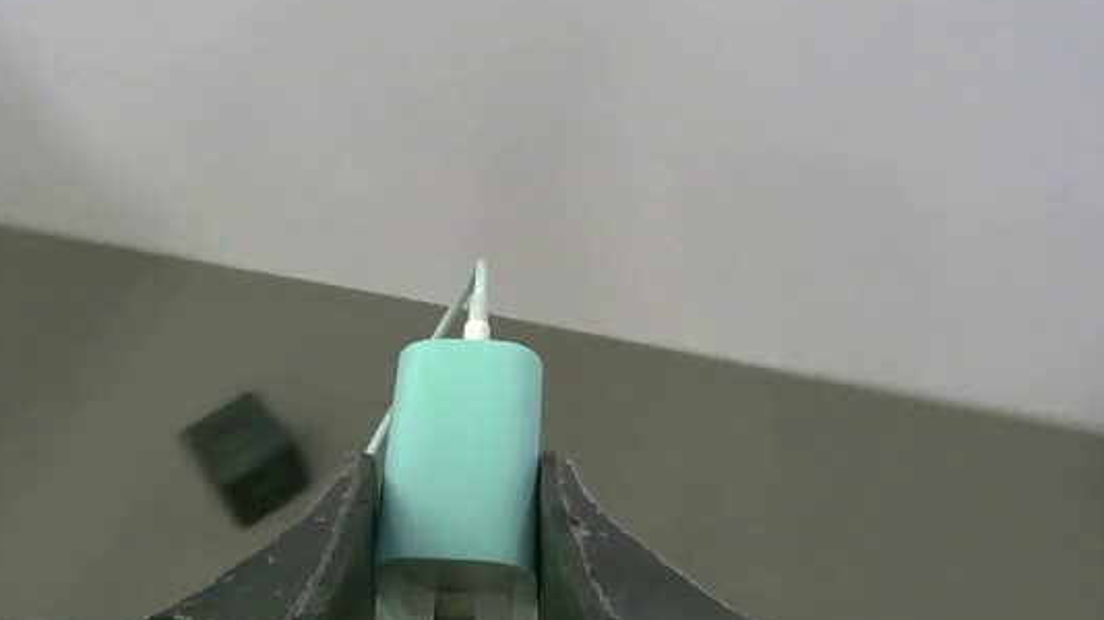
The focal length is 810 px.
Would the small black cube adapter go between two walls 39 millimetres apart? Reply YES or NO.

NO

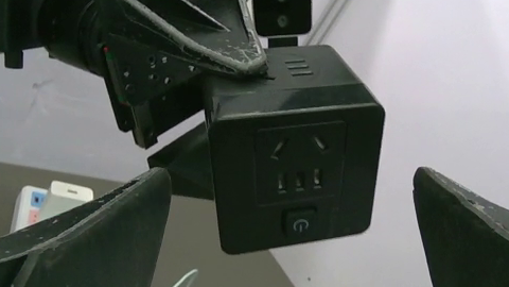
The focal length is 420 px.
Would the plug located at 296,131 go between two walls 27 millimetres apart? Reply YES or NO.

NO

